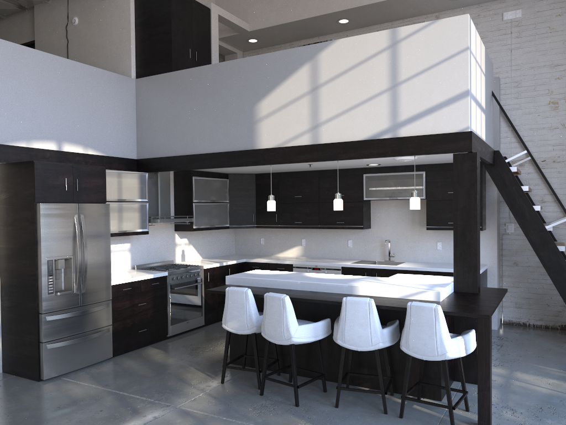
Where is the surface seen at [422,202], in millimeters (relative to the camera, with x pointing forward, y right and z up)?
(7160, 2039, 260)

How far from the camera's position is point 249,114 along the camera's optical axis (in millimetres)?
5842

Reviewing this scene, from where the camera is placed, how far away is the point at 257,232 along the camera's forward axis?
859 centimetres

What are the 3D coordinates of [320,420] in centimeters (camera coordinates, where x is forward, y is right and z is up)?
(389, 30, -159)

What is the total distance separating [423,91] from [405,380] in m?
2.73

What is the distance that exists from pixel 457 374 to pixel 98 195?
4.20 metres

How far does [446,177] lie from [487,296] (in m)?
2.58

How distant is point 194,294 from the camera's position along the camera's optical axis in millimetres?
6828

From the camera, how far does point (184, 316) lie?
6656 millimetres

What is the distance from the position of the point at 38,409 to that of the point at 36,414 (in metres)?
0.09

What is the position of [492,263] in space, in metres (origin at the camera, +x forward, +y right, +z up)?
(6.71, 2.87, -0.59)

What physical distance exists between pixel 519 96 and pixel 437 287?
3.87 m

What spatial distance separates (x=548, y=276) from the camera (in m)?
6.73

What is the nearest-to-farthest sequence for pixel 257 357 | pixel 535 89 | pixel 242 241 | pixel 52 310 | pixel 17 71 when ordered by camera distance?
pixel 257 357 < pixel 52 310 < pixel 17 71 < pixel 535 89 < pixel 242 241

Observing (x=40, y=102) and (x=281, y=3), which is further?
(x=281, y=3)

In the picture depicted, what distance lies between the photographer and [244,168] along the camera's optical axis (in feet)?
23.5

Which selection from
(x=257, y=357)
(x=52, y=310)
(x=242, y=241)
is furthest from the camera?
(x=242, y=241)

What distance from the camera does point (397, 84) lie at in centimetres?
495

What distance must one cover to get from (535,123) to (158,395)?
5932 mm

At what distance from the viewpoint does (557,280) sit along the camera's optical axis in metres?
5.84

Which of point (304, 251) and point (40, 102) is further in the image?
point (304, 251)

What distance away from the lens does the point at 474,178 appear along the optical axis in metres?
4.61

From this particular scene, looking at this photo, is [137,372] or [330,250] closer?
[137,372]
